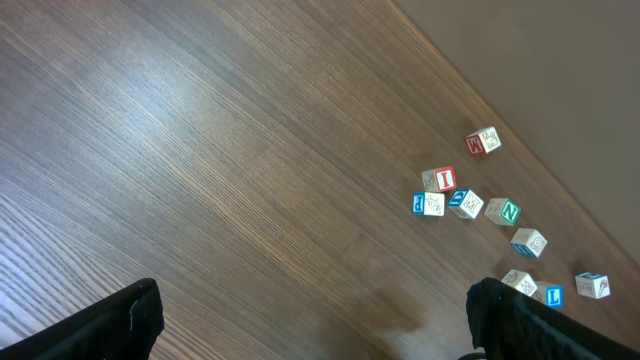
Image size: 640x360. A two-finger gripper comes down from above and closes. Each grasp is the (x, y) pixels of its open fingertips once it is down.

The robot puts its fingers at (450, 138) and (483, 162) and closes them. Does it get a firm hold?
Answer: No

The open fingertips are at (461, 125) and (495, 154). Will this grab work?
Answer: Yes

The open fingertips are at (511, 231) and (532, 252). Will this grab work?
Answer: Yes

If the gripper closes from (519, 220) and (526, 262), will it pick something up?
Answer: Yes

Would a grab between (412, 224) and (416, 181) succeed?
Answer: Yes

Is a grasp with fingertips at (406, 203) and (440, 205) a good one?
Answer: Yes

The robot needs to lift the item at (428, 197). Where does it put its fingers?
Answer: [[398, 204], [445, 214]]

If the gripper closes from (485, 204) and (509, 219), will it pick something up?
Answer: Yes

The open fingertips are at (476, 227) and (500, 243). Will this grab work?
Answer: No

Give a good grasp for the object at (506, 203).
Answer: [[491, 231], [503, 193]]

